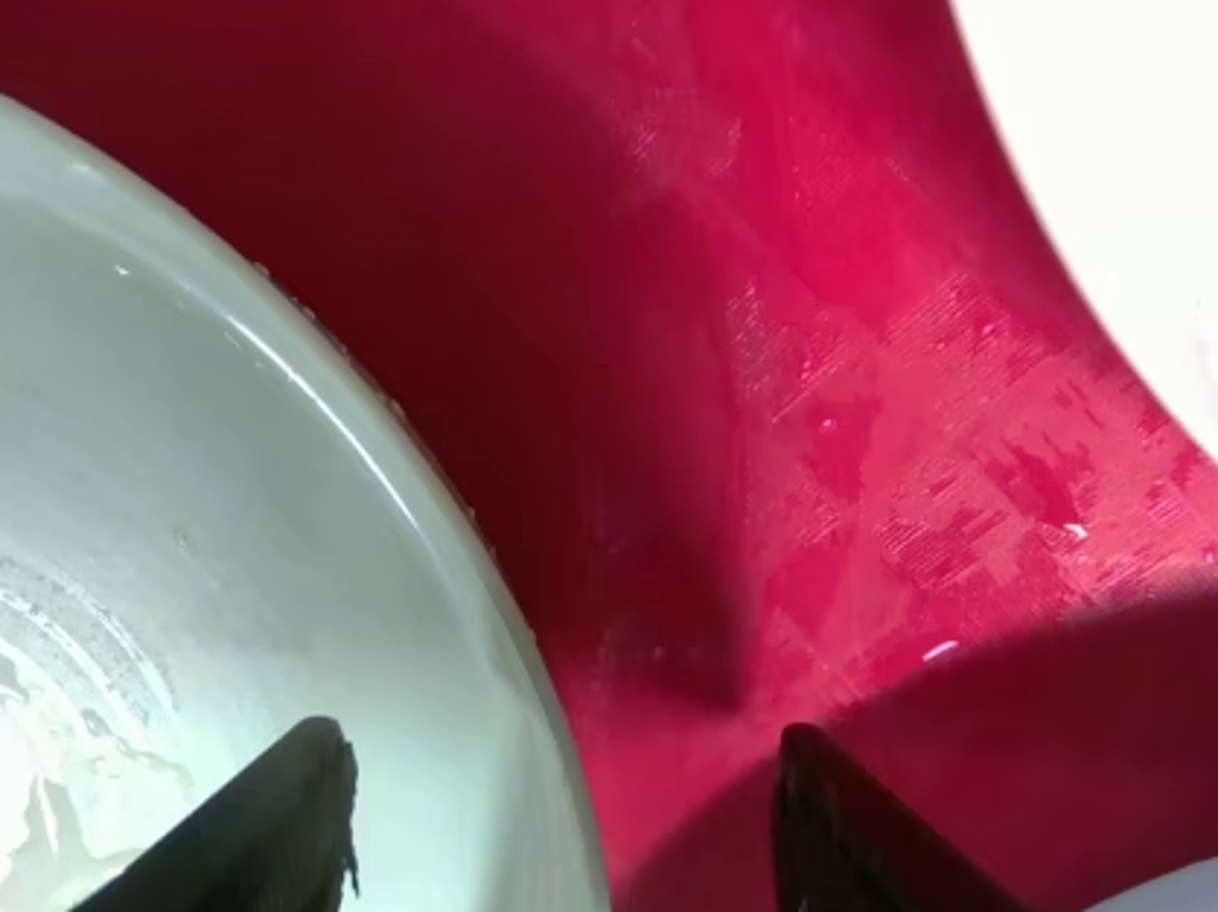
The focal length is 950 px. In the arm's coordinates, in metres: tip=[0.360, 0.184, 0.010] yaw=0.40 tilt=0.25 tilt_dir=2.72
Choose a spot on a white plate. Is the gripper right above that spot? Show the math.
White plate: at (53, 537)
Going straight down, the gripper lands at: (571, 704)
Offset right in the image ~ -0.065 m
Offset up in the image ~ 0.014 m
Image right, in the arm's axes = (cos(yaw), sin(yaw)) = (cos(0.40), sin(0.40)) = (0.921, 0.389)
Image up, in the arm's axes = (-sin(yaw), cos(yaw)) = (-0.389, 0.921)
Move = offset right * image right + offset up * image up = -0.065 * (0.921, 0.389) + 0.014 * (-0.389, 0.921) = (-0.065, -0.012) m
Goal = tip + move = (0.360, 0.184) + (-0.065, -0.012) = (0.295, 0.172) m
Distance to move = sqrt((-0.065)**2 + (-0.012)**2) = 0.066 m
Lined up (within 0.02 m)? 0.066 >= 0.02, so no
